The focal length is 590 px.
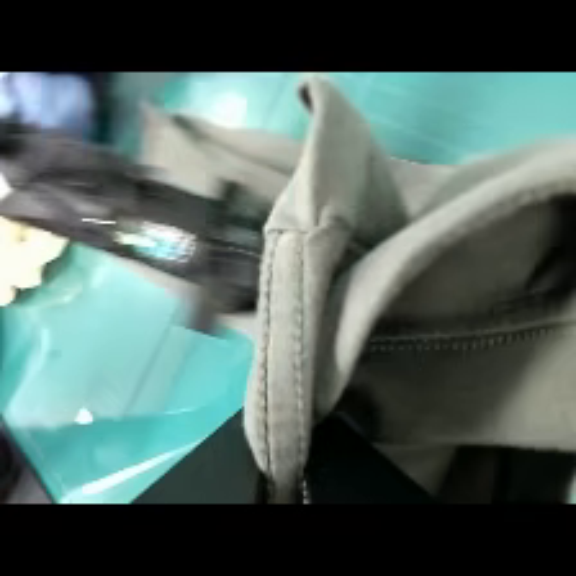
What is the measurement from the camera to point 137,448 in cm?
54.2

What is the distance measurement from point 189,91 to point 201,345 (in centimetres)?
23.7

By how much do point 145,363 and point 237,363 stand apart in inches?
4.60

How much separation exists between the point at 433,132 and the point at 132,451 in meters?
0.37

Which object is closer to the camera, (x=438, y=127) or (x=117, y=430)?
(x=438, y=127)

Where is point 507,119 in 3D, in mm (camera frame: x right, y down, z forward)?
(153, -119, 351)

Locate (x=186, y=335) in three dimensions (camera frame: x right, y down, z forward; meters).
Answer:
(-0.055, 0.013, 0.510)

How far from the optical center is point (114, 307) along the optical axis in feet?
1.92

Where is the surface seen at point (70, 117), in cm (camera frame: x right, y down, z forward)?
(-19.8, -22.5, 65.2)

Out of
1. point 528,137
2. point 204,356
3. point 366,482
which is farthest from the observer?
point 204,356

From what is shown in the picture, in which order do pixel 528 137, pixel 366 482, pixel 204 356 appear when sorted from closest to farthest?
1. pixel 366 482
2. pixel 528 137
3. pixel 204 356

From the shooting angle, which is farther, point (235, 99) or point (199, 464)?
point (235, 99)

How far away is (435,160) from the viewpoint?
377 mm

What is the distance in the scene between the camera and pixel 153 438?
529 millimetres

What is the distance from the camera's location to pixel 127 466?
550 mm

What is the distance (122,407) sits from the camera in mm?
562

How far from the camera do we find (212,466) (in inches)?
4.64

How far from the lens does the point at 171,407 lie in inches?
20.36

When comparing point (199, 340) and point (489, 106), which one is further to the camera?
point (199, 340)

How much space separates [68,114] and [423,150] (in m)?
0.43

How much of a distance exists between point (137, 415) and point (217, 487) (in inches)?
17.76

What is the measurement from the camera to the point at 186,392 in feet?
1.66
